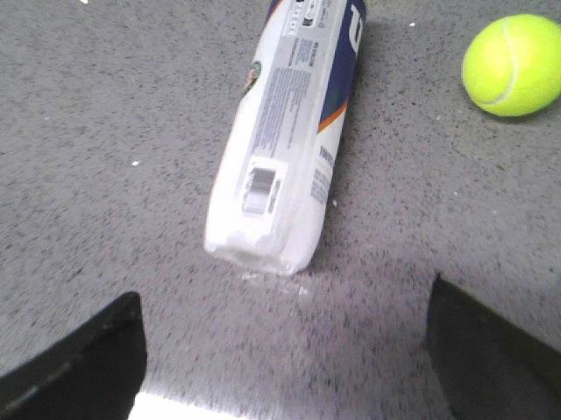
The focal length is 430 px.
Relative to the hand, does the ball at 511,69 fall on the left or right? Going by the photo, right.
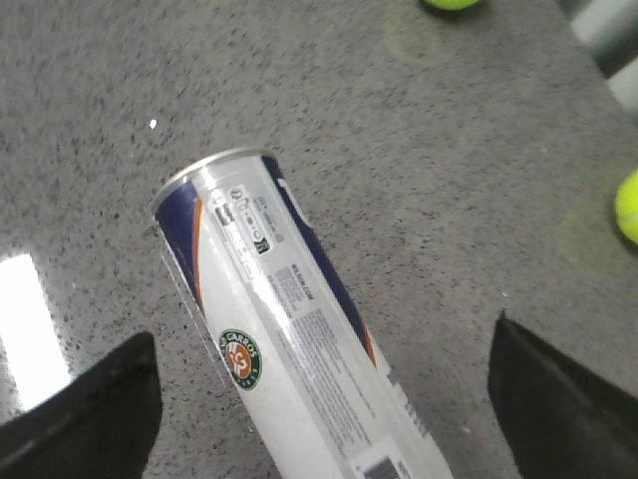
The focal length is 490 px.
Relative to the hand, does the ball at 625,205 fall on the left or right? Going by the photo, right.
